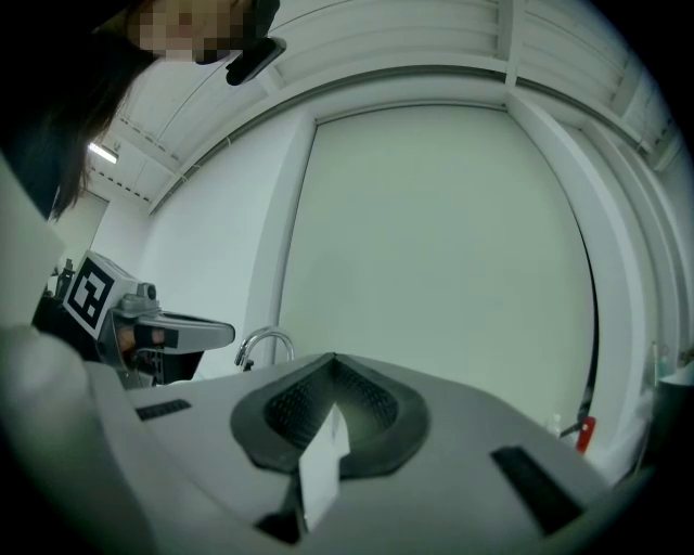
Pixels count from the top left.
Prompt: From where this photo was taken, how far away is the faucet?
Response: about 30.9 cm

